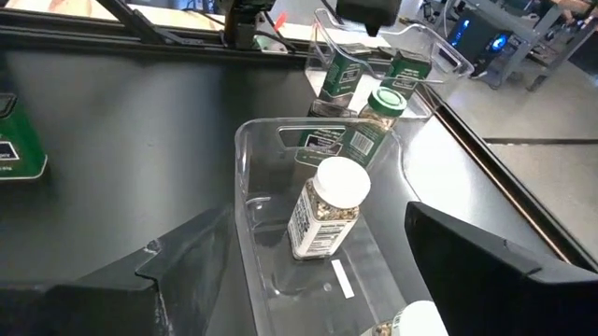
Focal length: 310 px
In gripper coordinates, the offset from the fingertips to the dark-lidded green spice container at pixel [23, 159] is 0.267 meters to the left, 0.037 meters down and 0.168 meters forward.
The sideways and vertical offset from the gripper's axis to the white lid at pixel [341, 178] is 0.023 meters to the right and 0.040 meters down.
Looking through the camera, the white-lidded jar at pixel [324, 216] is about 0.249 meters away.
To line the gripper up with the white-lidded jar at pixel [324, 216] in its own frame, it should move 0.010 meters to the right and 0.070 meters down.
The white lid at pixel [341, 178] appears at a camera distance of 0.246 meters.
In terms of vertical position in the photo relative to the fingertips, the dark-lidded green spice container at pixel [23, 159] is further up.
